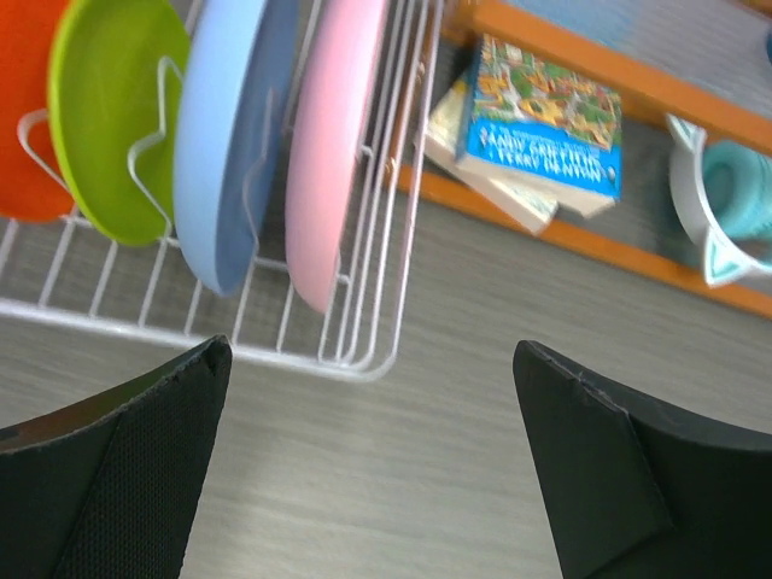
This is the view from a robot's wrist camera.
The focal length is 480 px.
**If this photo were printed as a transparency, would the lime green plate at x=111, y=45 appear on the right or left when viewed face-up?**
left

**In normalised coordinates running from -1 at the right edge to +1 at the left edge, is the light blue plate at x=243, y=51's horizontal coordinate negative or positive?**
positive

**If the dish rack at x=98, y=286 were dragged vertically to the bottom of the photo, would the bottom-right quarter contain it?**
no

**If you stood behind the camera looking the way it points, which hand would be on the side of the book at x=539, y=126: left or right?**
right

